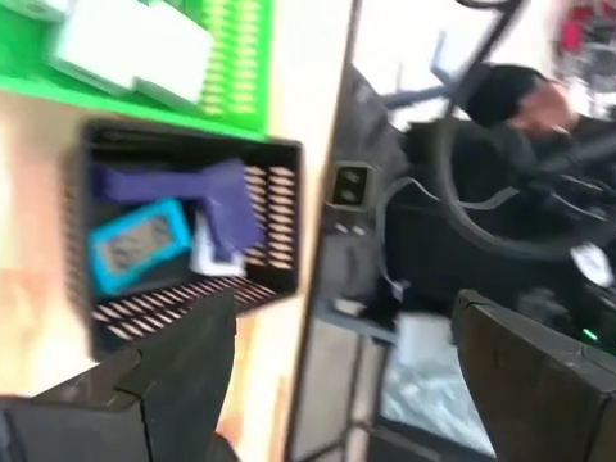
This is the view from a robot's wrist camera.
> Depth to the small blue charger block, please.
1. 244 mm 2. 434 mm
1
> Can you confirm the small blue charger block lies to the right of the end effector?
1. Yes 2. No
2
